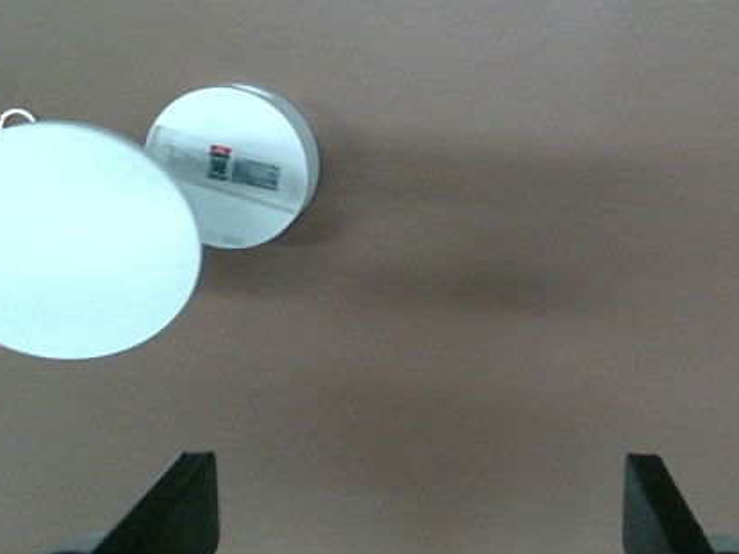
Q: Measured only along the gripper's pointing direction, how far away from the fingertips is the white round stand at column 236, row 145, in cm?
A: 33.7 cm
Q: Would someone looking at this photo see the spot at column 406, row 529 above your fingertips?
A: No
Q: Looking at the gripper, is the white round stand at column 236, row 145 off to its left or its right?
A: Left
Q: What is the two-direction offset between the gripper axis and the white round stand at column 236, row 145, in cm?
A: Left by 15.4 cm, then up by 7.7 cm
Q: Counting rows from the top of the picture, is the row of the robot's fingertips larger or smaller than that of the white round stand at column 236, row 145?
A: Larger
